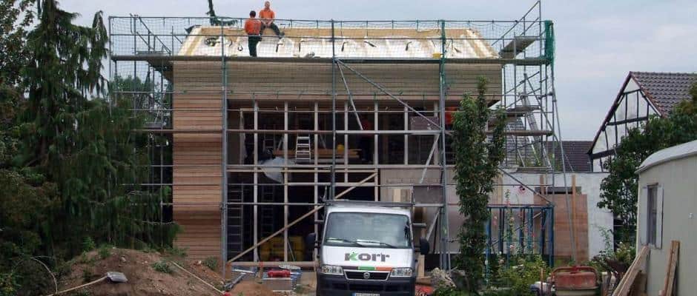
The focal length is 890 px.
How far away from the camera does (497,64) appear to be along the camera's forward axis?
74.3 feet

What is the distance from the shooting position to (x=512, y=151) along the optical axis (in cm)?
2353

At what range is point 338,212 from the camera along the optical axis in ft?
55.3

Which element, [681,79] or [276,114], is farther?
[681,79]

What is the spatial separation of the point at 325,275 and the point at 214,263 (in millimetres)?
5862

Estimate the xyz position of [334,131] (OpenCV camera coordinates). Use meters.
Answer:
(-0.35, -0.40, 21.31)

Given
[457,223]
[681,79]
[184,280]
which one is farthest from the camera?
[681,79]

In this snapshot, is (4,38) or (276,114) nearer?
(4,38)

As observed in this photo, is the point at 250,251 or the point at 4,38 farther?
the point at 250,251

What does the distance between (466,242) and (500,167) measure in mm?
3235

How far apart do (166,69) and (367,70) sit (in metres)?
5.21

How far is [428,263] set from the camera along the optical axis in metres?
22.4

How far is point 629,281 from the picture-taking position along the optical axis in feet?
45.0

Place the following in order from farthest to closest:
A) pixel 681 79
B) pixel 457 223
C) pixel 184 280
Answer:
pixel 681 79 → pixel 457 223 → pixel 184 280

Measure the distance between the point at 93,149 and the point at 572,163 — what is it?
33024 mm

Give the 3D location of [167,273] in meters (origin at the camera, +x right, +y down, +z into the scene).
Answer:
(-3.45, 2.40, 16.98)

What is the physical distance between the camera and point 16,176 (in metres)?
15.1

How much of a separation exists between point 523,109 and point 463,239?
5033 millimetres

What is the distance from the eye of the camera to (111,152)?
1848 centimetres

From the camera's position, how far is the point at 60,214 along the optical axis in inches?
668

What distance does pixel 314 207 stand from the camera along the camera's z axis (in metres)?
23.4

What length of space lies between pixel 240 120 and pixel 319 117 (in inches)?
105

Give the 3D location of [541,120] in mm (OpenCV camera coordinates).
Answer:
(4767, -686, 21953)
